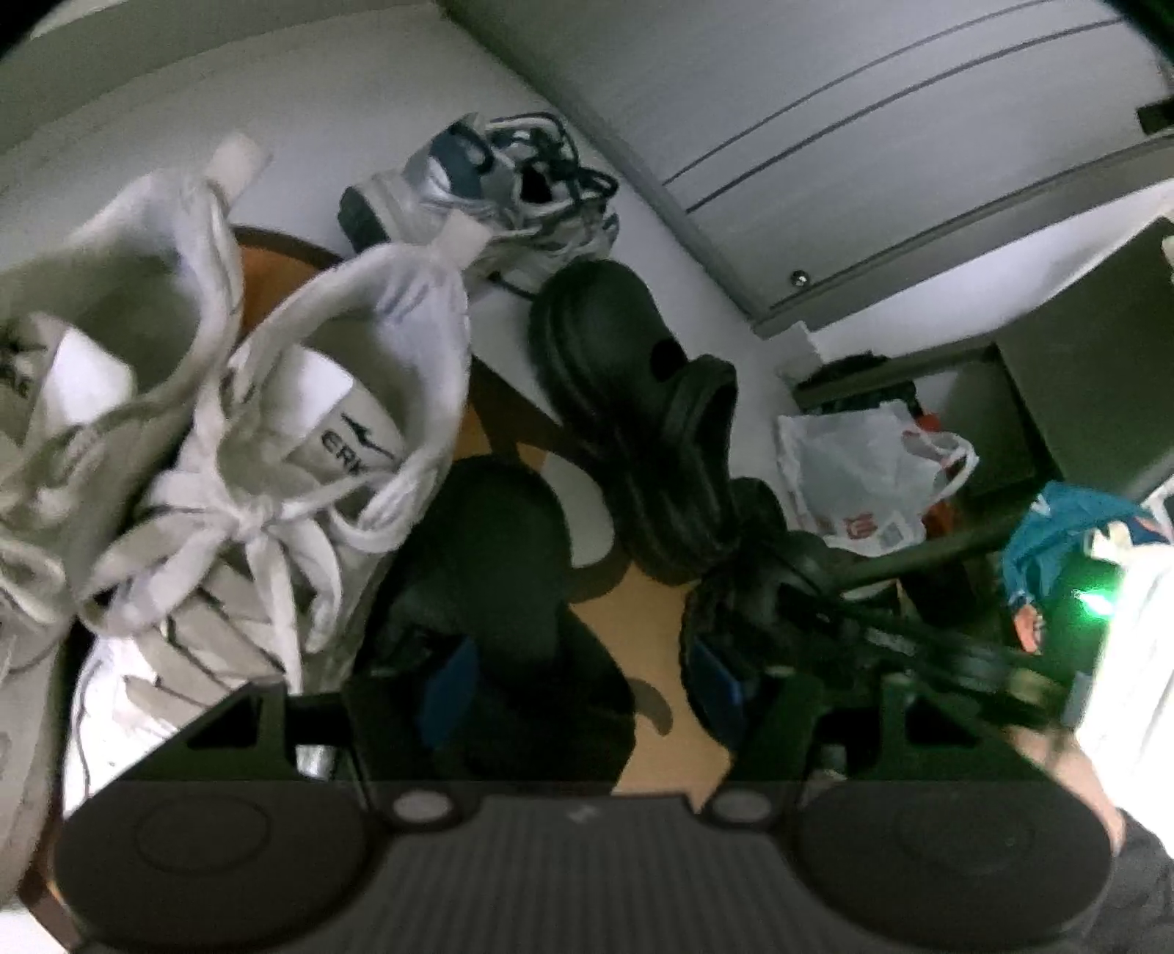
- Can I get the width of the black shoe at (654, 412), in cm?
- Roughly 11.9cm
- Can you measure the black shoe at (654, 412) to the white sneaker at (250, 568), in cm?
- Roughly 28.7cm
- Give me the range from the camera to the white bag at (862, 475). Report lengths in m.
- Roughly 0.625m
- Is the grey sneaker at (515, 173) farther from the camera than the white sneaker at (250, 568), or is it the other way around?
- The grey sneaker
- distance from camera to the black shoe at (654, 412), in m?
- Roughly 0.359m
